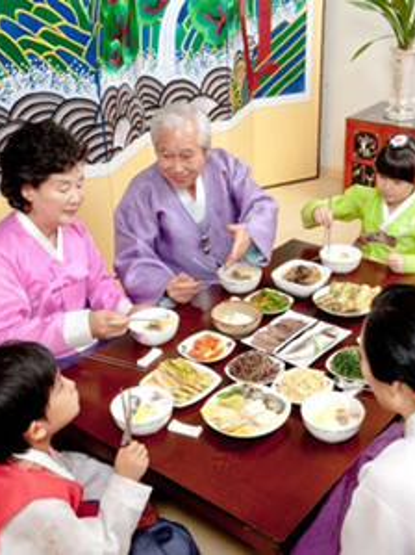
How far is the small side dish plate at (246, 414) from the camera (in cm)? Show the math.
Endpoints: (199, 410), (291, 410)
Real size ≈ 26.6 cm
Apparent size = 291 - 199 = 92 px
Focal length ≈ 630 px
Depth = focal length × real size / apparent size = 630 × 26.6 / 92 = 182.2 cm
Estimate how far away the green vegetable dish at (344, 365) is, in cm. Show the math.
Endpoints: (325, 364), (360, 364)
Real size ≈ 11.2 cm
Apparent size = 360 - 325 = 35 px
Depth = focal length × real size / apparent size = 630 × 11.2 / 35 = 201.6 cm
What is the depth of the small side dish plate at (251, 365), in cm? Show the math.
Endpoints: (226, 363), (283, 369)
Real size ≈ 18.2 cm
Apparent size = √((283 - 226)² + (369 - 363)²) = 57 px
Depth = focal length × real size / apparent size = 630 × 18.2 / 57 = 201.2 cm
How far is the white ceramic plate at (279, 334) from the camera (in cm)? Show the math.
Endpoints: (241, 341), (316, 319)
Real size ≈ 28.0 cm
Apparent size = √((316 - 241)² + (341 - 319)²) = 78 px
Depth = focal length × real size / apparent size = 630 × 28.0 / 78 = 226.2 cm
